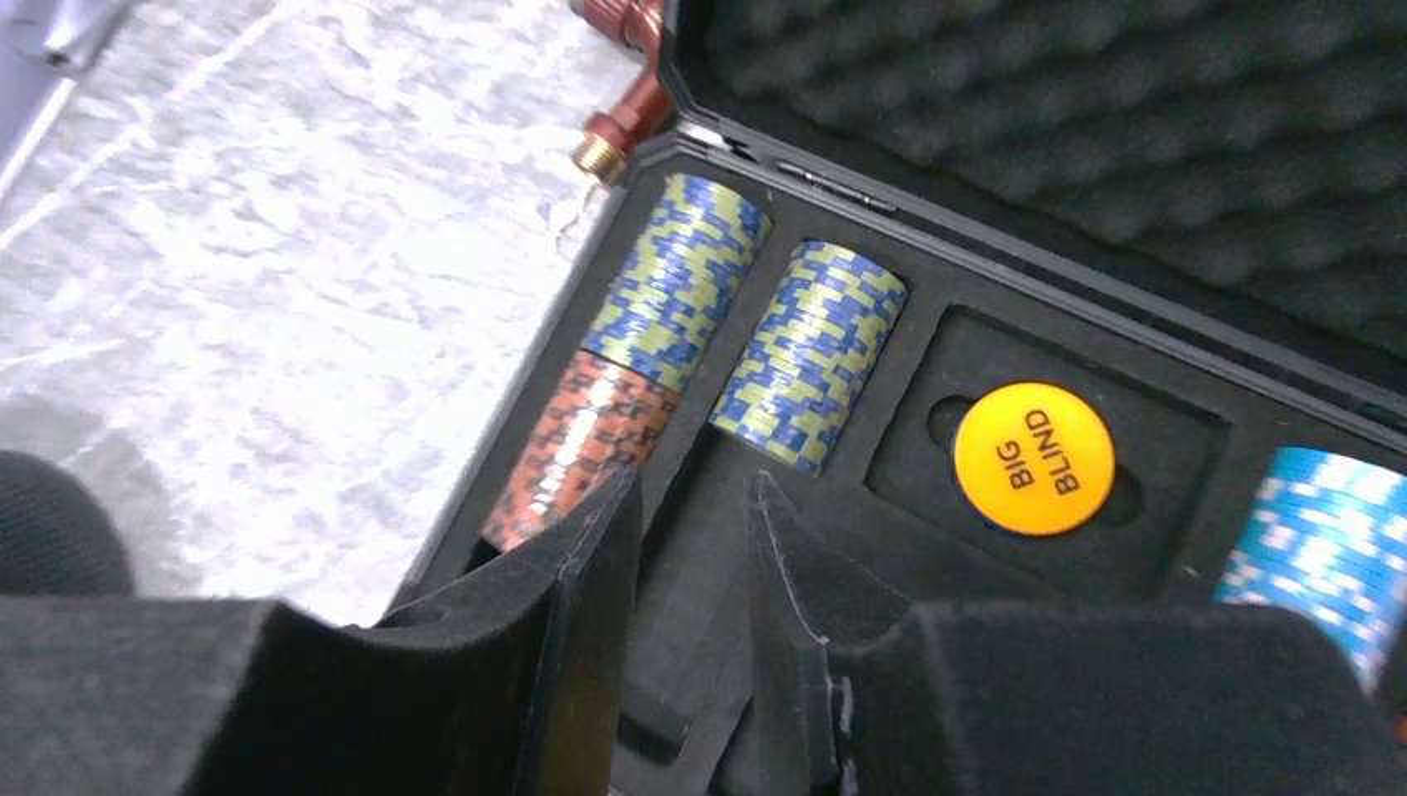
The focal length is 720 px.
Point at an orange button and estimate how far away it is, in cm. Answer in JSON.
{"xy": [1032, 446], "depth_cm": 23.1}
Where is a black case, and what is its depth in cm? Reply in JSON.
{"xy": [1213, 380], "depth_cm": 21.5}
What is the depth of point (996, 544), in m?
0.229
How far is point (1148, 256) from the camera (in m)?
0.220
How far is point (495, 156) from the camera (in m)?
0.325
